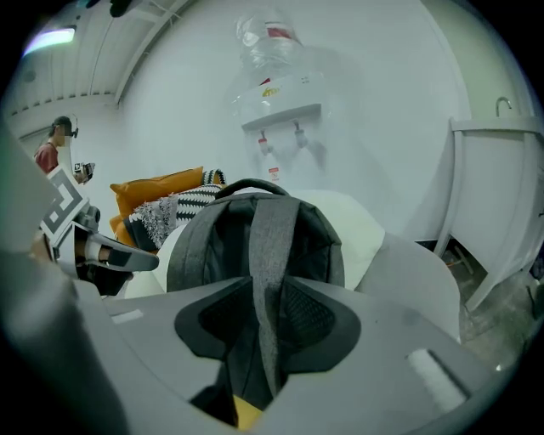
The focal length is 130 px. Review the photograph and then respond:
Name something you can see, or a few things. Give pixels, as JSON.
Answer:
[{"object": "grey strap", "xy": [267, 255]}]

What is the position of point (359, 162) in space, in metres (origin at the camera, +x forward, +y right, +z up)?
(0.523, 0.430, 0.257)

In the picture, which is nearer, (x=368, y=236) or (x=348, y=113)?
(x=368, y=236)

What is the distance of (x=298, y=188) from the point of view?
1.328ft

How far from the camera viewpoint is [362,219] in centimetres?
22.1

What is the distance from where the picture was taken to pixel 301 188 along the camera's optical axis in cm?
40.2

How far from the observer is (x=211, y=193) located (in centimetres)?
68.0

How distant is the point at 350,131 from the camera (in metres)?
0.482

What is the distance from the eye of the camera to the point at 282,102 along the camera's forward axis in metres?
0.286

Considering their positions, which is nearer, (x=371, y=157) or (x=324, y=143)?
(x=324, y=143)

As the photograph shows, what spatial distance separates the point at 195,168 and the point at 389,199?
1141mm

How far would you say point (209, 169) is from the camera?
874 millimetres

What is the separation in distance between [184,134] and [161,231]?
89.4cm

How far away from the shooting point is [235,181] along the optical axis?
32.81 inches

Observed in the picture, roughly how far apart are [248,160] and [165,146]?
123.6 cm

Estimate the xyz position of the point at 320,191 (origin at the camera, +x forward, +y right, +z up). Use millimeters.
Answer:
(286, 114, 56)

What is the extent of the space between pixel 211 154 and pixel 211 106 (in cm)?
33.7

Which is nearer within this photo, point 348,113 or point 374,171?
point 348,113
